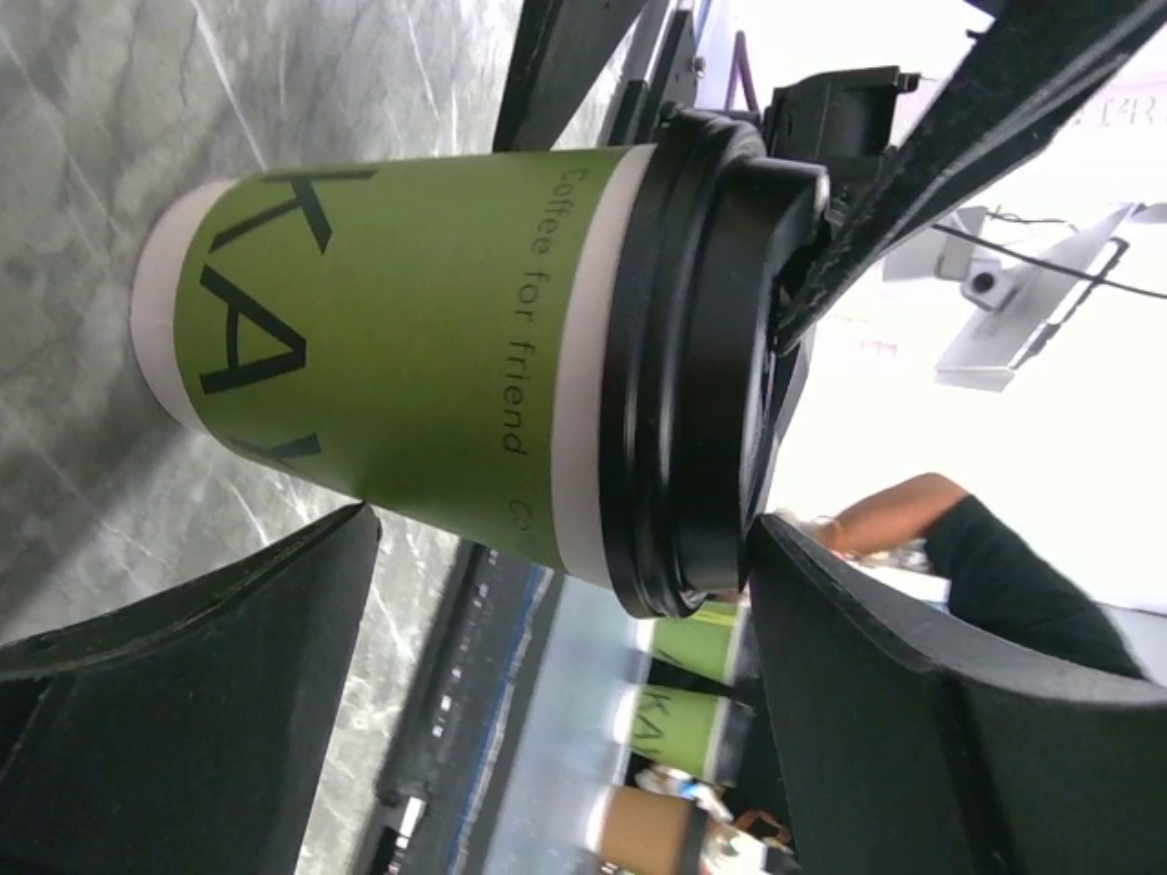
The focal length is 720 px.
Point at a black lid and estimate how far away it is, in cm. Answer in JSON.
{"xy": [722, 214], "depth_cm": 10.3}
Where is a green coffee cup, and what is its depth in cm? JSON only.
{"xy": [686, 730], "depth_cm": 68.5}
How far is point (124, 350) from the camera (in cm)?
14.1
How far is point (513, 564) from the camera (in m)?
0.361
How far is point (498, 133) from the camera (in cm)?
14.4
